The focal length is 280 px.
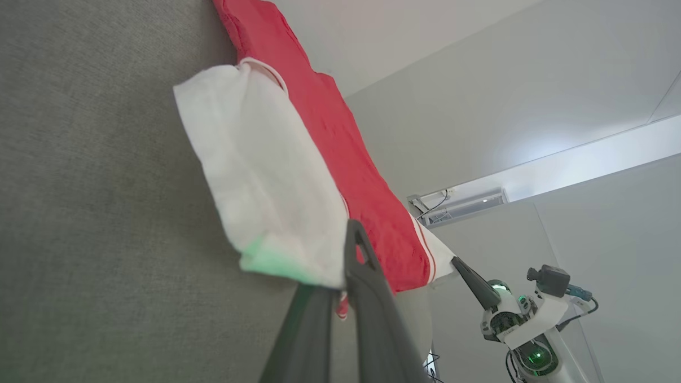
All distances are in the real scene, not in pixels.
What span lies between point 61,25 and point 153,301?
16.3cm

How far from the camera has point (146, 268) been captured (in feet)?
0.518

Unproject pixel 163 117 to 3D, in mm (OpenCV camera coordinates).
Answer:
(-118, -50, 183)

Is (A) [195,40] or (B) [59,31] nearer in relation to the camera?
(B) [59,31]

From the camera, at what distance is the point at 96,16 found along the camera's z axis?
0.533ft

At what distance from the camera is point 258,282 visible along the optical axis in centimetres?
22.3

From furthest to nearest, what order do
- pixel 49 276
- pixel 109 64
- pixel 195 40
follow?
pixel 195 40
pixel 109 64
pixel 49 276

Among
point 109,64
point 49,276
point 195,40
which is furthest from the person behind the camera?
point 195,40

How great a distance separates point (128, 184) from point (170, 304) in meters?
0.074

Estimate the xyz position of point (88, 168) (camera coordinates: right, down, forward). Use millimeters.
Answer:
(-131, -12, 142)

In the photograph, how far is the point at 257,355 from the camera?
0.212 metres

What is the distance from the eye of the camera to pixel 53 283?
0.406 feet

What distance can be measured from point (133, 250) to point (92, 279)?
0.022 m

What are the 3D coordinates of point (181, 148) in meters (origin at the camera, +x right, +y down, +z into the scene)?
(-0.108, -0.029, 0.189)

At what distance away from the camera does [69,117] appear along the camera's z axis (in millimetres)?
140

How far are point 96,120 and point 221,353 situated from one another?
0.535ft

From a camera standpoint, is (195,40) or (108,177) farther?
(195,40)

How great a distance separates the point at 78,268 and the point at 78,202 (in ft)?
0.105

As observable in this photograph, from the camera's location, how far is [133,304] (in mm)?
150

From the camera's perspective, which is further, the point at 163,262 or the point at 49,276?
the point at 163,262

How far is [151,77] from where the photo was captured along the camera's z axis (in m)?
0.184

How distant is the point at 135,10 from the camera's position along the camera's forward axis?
0.611 ft
